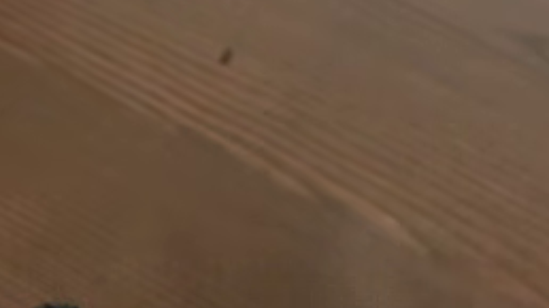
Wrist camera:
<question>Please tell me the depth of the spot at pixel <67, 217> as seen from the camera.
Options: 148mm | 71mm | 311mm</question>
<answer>311mm</answer>
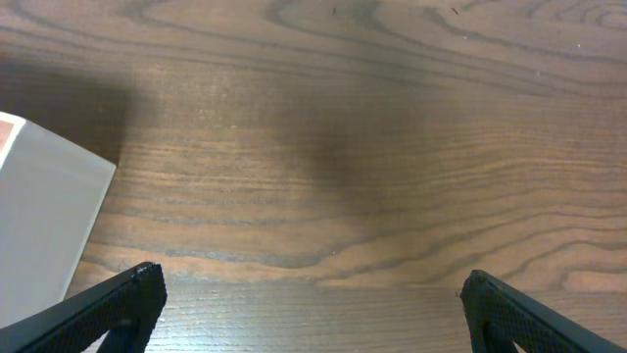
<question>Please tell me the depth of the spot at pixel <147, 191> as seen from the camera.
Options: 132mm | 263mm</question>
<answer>263mm</answer>
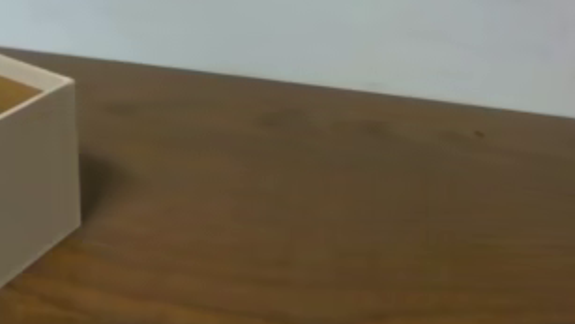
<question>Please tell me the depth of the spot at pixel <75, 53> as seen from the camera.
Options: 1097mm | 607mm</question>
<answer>607mm</answer>
